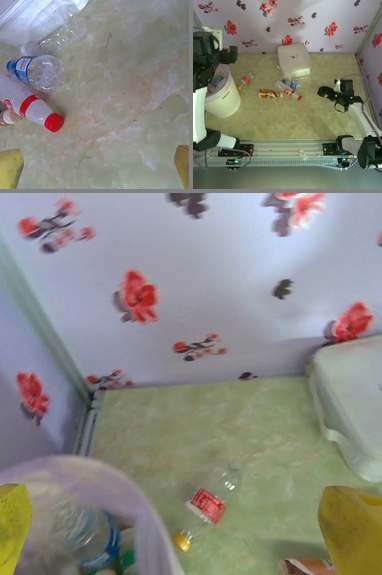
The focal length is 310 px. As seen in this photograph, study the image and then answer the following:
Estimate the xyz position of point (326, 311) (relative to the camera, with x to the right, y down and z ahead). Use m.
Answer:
(0.258, -0.139, 0.612)

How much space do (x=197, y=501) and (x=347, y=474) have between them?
27.6 centimetres

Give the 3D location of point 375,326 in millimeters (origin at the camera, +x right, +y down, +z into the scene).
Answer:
(364, -115, 641)

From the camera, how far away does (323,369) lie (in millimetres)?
607

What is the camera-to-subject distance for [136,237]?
1.618 ft

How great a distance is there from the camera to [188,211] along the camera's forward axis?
46.7 cm

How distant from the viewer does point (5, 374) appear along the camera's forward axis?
515 millimetres

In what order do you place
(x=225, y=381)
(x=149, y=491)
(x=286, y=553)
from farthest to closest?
(x=225, y=381), (x=149, y=491), (x=286, y=553)

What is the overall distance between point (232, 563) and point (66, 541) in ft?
0.900

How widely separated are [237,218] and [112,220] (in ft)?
0.628

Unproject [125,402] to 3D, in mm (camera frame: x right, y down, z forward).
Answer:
(-156, 44, 733)

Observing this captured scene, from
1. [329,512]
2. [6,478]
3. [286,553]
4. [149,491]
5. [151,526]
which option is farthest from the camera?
[149,491]

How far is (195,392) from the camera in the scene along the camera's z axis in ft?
2.387

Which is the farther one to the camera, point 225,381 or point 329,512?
point 225,381

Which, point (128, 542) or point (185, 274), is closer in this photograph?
point (128, 542)

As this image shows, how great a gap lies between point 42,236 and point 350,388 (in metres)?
0.588

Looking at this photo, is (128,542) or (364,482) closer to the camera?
(128,542)

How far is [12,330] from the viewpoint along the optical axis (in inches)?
21.18

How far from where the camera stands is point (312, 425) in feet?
2.100

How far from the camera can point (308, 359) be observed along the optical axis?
2.327 ft

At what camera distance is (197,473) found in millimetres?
605

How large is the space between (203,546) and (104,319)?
0.456 meters

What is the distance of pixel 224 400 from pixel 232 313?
0.195 m
